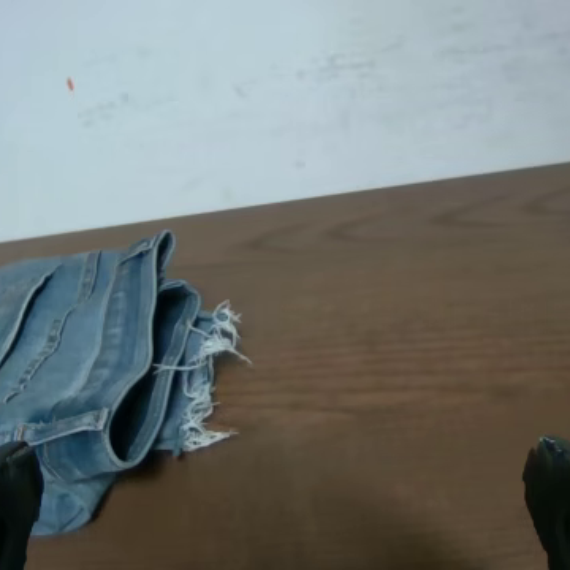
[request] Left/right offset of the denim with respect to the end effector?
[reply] left 14.7 centimetres
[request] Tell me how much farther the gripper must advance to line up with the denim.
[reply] 19.9 centimetres
